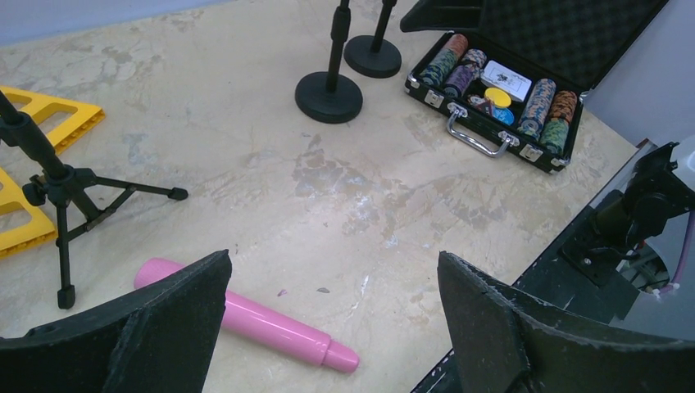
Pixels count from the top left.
Q: how far are the fingertips from the round-base stand seen at (331, 108), in mm?

434 mm.

right shift needed to reach the glossy pink stick microphone seen at (249, 318)?

no

What is the projected distance from the fingertips to the glossy pink stick microphone seen at (249, 318) along the approach direction, in mm?

62 mm from the fingertips.

